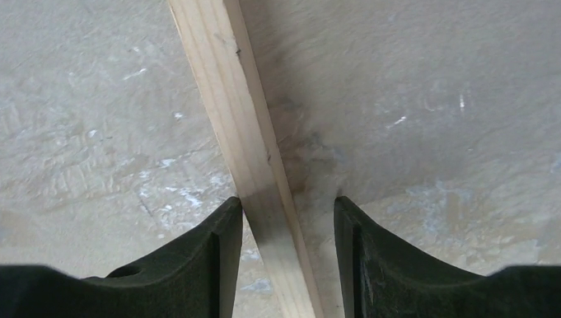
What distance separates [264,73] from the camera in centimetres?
12.6

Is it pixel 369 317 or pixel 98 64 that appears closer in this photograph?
pixel 369 317

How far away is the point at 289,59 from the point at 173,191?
0.075 m

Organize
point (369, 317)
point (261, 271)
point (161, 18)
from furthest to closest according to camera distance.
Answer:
point (261, 271)
point (161, 18)
point (369, 317)

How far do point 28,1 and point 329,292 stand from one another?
171 mm

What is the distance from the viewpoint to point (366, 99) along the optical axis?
0.421ft

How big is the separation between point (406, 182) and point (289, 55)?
7.0 cm

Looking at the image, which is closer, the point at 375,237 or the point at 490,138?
the point at 375,237

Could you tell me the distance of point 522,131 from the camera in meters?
0.131

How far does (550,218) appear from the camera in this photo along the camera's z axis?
150 millimetres

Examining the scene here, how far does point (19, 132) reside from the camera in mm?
143

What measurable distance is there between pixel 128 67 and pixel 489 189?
0.487 feet

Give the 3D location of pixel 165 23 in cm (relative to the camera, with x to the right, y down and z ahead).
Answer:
(-3.8, -4.5, 12.0)

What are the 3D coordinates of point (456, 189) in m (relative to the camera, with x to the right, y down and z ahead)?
(0.073, 0.012, 0.145)

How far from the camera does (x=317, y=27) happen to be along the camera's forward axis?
117mm

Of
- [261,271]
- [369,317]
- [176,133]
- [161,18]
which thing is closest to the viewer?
[369,317]

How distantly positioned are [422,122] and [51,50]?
134mm

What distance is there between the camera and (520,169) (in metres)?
0.139

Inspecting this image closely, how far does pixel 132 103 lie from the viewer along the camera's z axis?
13.5cm

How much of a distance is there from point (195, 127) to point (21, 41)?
0.212 ft

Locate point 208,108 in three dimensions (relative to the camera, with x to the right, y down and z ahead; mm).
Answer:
(-24, -17, 120)

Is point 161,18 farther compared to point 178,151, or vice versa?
point 178,151

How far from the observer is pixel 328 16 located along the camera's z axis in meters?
0.116
